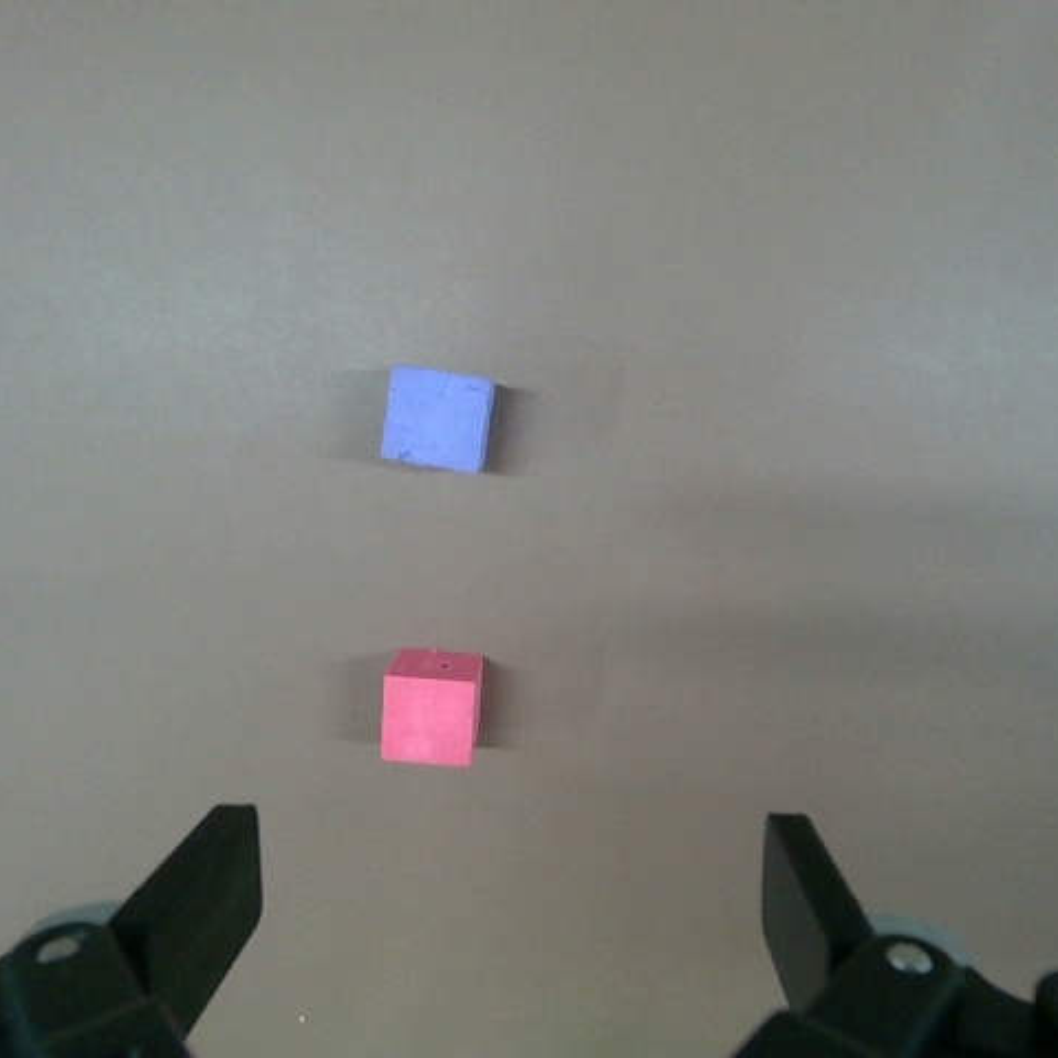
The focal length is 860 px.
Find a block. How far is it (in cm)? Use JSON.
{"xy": [439, 413], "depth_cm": 53.0}
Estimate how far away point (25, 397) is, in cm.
57.9
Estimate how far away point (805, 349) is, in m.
0.586
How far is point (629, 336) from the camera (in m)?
0.582
